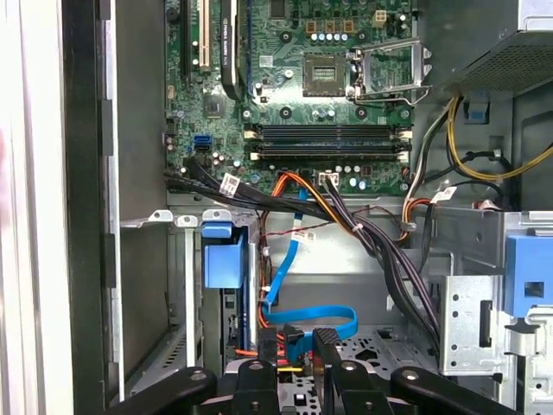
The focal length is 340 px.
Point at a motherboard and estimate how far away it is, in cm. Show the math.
Position in the image: (263, 73)
Edges: (166, 96), (389, 97)
Span in pixels = sqrt((389 - 166)**2 + (97 - 96)**2) = 223 px
True span ~ 22.3 cm
Depth = focal length * true span / span in pixels = 340 * 22.3 / 223 = 34.0 cm
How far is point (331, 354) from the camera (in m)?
0.13
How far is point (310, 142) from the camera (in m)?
0.34
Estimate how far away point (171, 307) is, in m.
0.36
